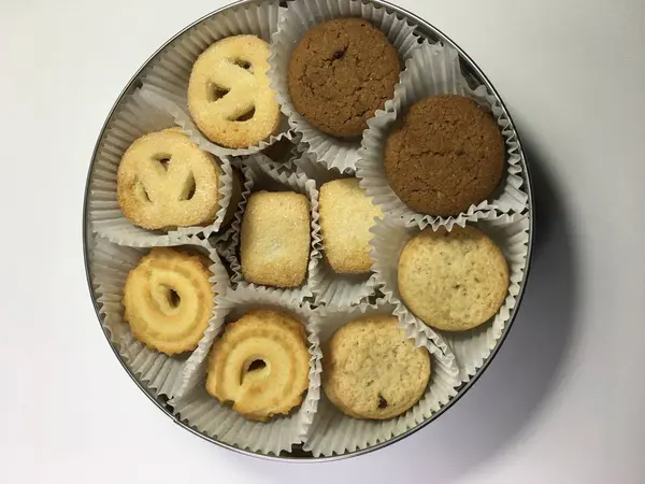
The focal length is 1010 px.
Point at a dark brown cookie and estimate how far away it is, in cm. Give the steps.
Pixel: (342, 75)
Endpoints: (320, 129), (366, 20)
Span in the image = sqrt((366 - 320)^2 + (129 - 20)^2) = 118 px
Real span: about 5.0 cm
Distance = focal length * real span / span in the image = 1010 * 5.0 / 118 = 42.8 cm
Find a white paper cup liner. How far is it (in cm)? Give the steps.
Pixel: (411, 90)
Endpoints: (409, 60), (467, 219)
Span in the image = sqrt((467 - 409)^2 + (219 - 60)^2) = 169 px
Real span: about 7.1 cm
Distance = focal length * real span / span in the image = 1010 * 7.1 / 169 = 42.4 cm
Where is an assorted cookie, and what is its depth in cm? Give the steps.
Pixel: (444, 155)
Endpoints: (400, 198), (488, 113)
Span in the image = sqrt((488 - 400)^2 + (198 - 113)^2) = 122 px
Real span: about 5.0 cm
Distance = focal length * real span / span in the image = 1010 * 5.0 / 122 = 41.4 cm
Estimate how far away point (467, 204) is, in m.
0.416
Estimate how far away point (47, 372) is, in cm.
49.9
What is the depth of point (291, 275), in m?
0.449
